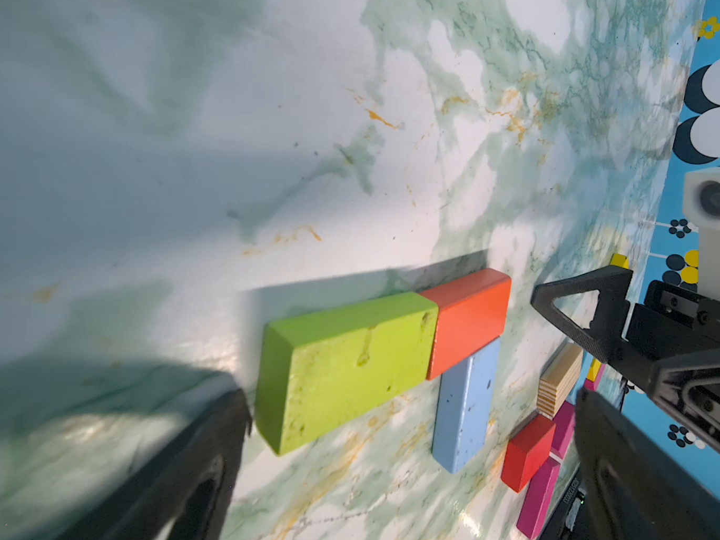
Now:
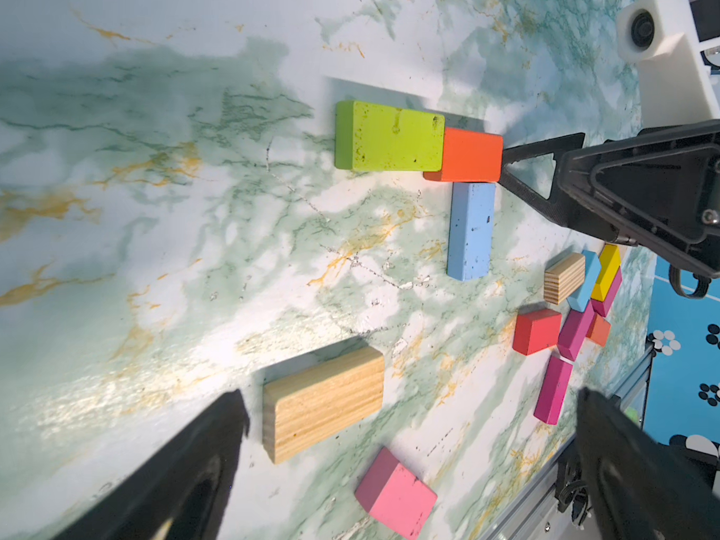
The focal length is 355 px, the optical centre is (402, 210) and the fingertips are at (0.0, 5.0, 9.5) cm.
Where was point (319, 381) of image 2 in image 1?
out of view
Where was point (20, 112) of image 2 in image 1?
out of view
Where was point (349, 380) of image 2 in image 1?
out of view
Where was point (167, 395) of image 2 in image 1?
out of view
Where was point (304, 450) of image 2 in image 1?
out of view
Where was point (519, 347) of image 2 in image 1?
[508, 478]
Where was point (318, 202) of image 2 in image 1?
[236, 491]
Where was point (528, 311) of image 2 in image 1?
[520, 429]
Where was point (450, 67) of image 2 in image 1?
[450, 200]
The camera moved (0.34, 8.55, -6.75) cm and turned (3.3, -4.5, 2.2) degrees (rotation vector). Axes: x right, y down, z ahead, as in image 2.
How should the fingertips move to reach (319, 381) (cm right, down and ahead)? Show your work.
Same point in image 1: out of view, so can't triangulate
Estimated depth ≈ 16.6 cm
Right of the camera ≈ -3.9 cm
Down from the camera ≈ 7.5 cm
From the fingertips = (right, down, depth) - fingertips = (-3.9, 7.5, 16.6) - (0.0, 5.0, 9.5) = (-3.9, 2.5, 7.1) cm
Between the fingers? no
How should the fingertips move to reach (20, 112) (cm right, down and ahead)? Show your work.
Same point in image 1: out of view, so can't triangulate
Estimated depth ≈ 10.0 cm
Right of the camera ≈ -10.8 cm
Down from the camera ≈ -2.6 cm
From the fingertips = (right, down, depth) - fingertips = (-10.8, -2.6, 10.0) - (0.0, 5.0, 9.5) = (-10.8, -7.6, 0.5) cm
Between the fingers? no
